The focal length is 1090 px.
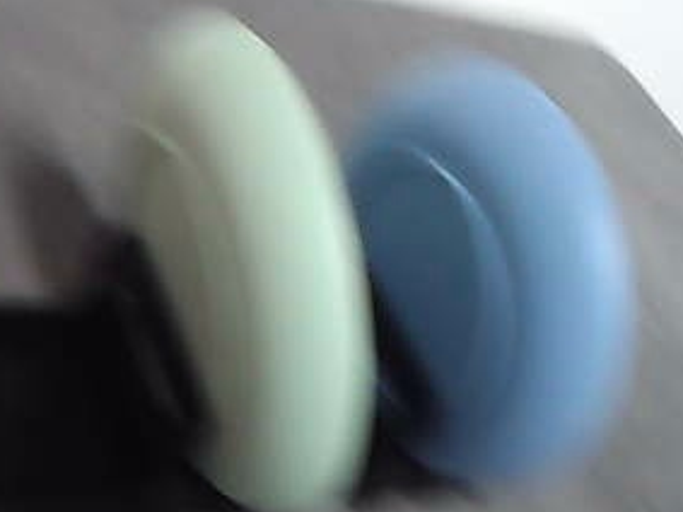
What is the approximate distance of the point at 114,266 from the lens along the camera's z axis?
0.46 m

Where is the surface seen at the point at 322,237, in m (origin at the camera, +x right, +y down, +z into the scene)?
(-0.006, -0.005, 0.333)

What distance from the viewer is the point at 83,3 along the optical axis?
2.327 feet

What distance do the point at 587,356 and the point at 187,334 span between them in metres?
0.15

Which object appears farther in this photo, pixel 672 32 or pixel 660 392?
pixel 672 32

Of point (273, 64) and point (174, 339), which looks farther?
point (174, 339)

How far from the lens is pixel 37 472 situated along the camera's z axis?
434 mm

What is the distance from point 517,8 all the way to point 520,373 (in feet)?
2.31

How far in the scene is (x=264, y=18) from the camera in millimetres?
827

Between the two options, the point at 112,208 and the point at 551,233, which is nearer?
the point at 551,233

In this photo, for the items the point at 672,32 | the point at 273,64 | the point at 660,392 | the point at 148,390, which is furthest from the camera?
the point at 672,32

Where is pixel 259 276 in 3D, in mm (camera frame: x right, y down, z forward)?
(-25, 6, 337)

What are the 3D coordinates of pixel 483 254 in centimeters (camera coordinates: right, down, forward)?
(5.5, 0.0, 43.8)

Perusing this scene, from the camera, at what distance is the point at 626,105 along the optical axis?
109.7 centimetres

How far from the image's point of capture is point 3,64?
61.8 cm

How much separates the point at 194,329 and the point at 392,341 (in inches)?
5.62

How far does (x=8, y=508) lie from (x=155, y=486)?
60mm

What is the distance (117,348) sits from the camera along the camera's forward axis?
1.528 ft

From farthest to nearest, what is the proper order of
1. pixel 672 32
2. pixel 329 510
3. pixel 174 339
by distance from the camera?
pixel 672 32
pixel 329 510
pixel 174 339

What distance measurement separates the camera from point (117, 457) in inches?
18.03

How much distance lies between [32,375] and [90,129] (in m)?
0.20

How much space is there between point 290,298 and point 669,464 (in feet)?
1.47

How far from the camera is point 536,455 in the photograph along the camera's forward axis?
0.46 m
